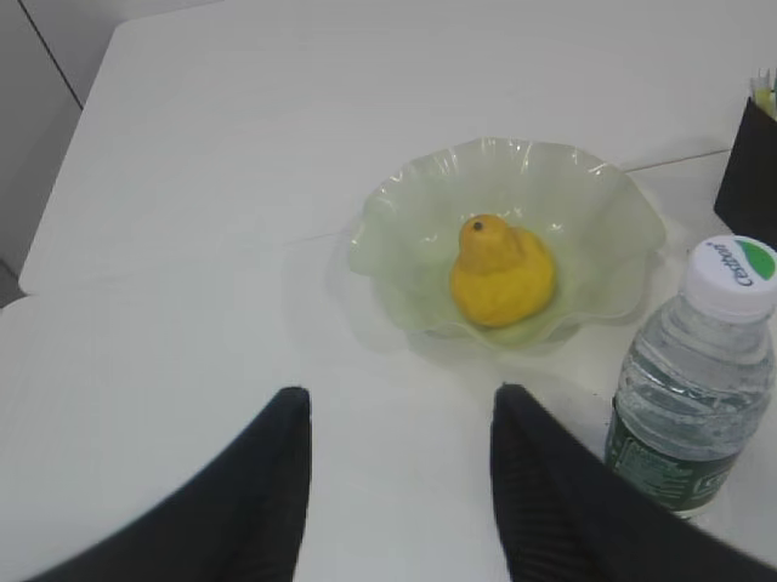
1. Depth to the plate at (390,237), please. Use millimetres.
477 millimetres.
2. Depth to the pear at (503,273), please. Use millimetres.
397 millimetres.
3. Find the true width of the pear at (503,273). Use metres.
0.070 metres.
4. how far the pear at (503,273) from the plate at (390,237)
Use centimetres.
11.4 centimetres.
